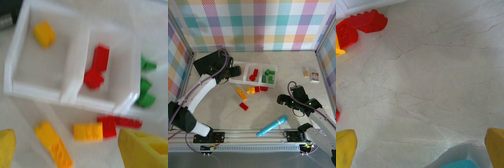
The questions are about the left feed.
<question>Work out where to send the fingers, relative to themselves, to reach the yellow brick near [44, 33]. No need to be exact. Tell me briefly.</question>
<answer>I'd say 5 centimetres left, 4 centimetres up and 24 centimetres forward.</answer>
